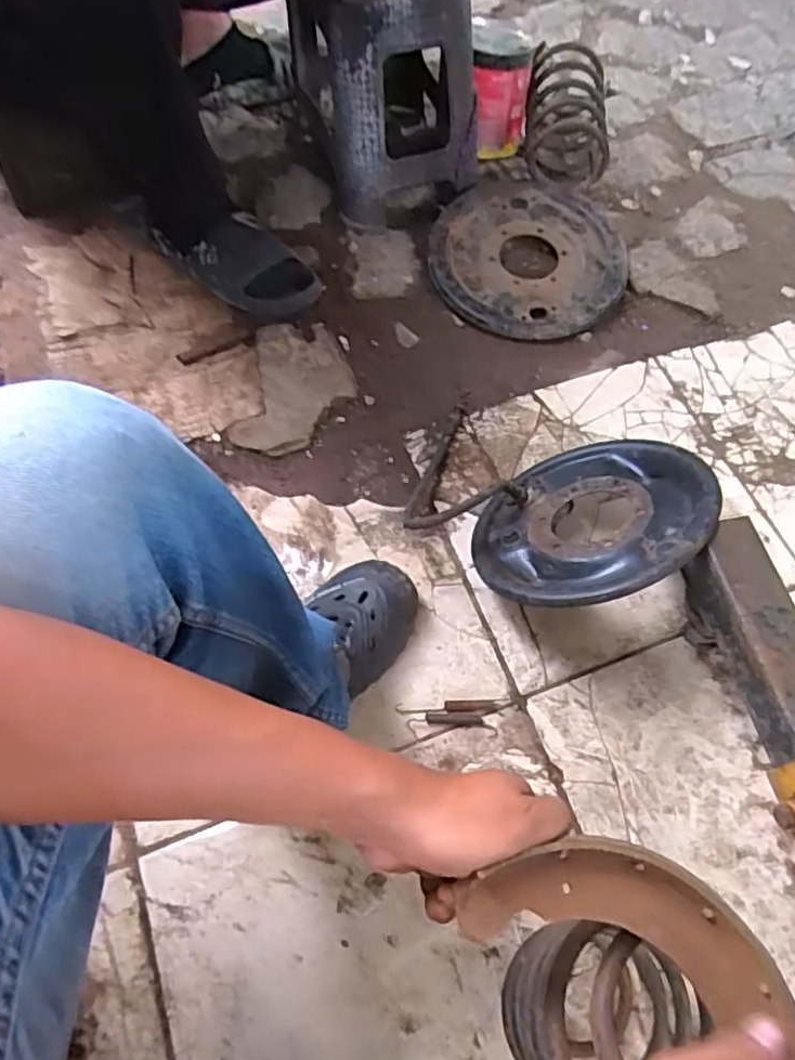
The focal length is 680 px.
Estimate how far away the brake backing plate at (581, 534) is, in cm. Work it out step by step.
Endpoints: (473, 565), (719, 483)
True size ≈ 28.9 cm
Apparent size = sqrt((719 - 473)^2 + (565 - 483)^2) = 259 px
Distance = focal length * true size / apparent size = 680 * 28.9 / 259 = 75.9 cm
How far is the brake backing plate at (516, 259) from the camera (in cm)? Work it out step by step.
Endpoints: (427, 259), (628, 259)
True size ≈ 31.9 cm
Apparent size = 628 - 427 = 201 px
Distance = focal length * true size / apparent size = 680 * 31.9 / 201 = 107.9 cm
